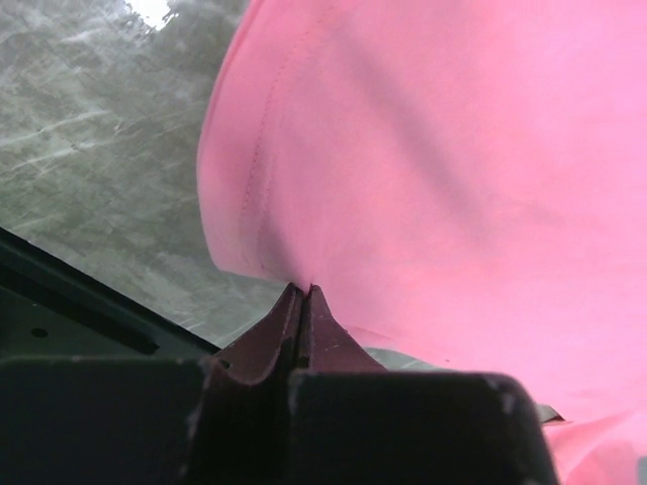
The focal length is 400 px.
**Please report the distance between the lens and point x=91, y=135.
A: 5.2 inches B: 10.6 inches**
A

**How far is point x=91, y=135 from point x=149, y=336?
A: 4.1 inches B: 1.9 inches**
A

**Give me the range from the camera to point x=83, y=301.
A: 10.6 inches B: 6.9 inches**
B

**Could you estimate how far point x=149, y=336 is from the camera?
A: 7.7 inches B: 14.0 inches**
A

